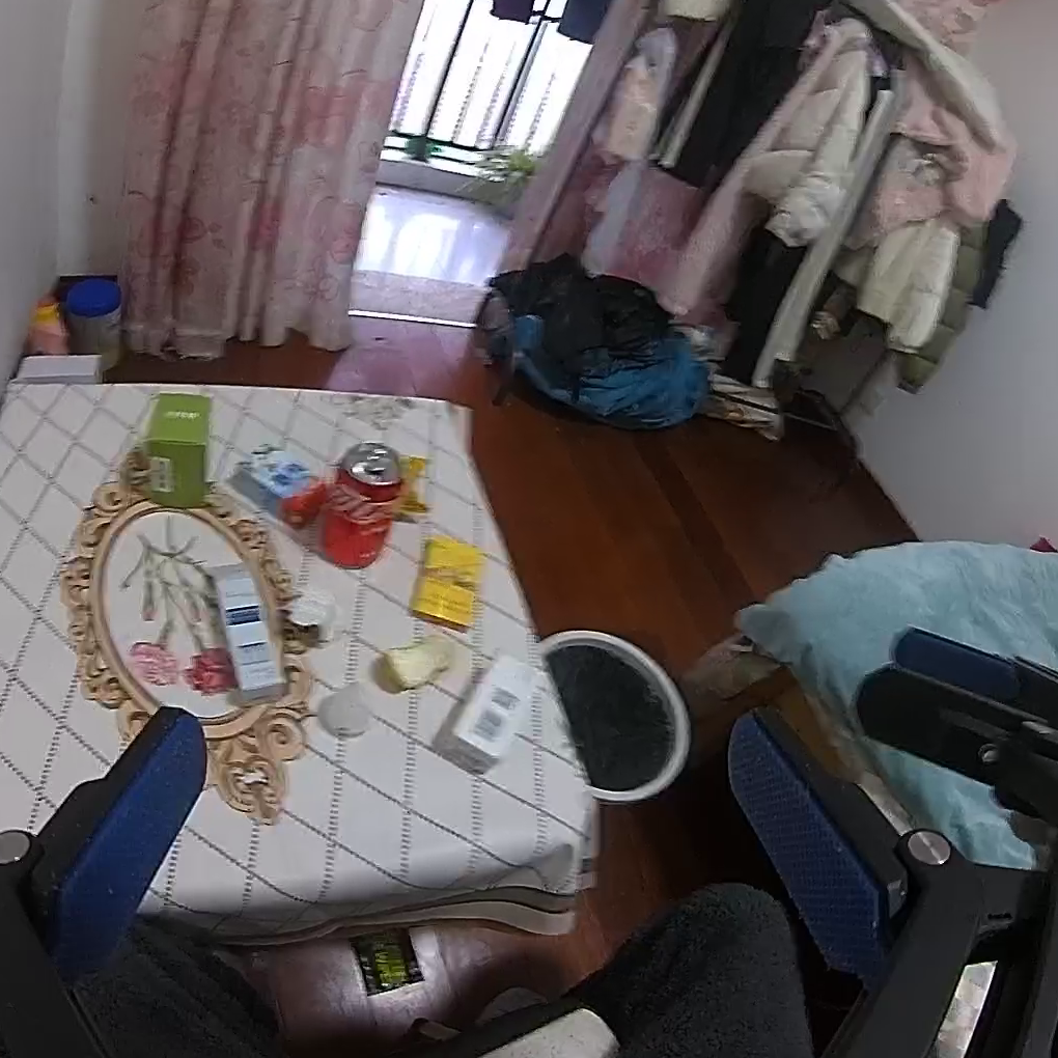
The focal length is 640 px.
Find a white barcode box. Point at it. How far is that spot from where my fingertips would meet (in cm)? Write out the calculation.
Where the fingertips would meet: pixel (463, 694), depth ~ 13.1 cm
White barcode box: pixel (491, 715), depth ~ 49.8 cm
Forward = object depth - fingertip depth = 49.8 - 13.1 = 36.7 cm
Right of the fingertips ~ 2.2 cm
Down from the fingertips ~ 11.6 cm
Total distance = sqrt(forward**2 + right**2 + down**2) = sqrt(36.7**2 + 2.2**2 + 11.6**2) = 38.6 cm
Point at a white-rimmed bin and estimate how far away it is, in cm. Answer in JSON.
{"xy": [613, 715], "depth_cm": 89.8}
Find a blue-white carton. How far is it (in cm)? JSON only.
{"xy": [243, 633], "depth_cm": 47.6}
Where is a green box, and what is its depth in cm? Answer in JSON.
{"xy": [176, 448], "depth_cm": 52.2}
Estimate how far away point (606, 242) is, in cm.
145.7
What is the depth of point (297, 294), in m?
1.479
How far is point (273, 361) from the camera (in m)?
1.479
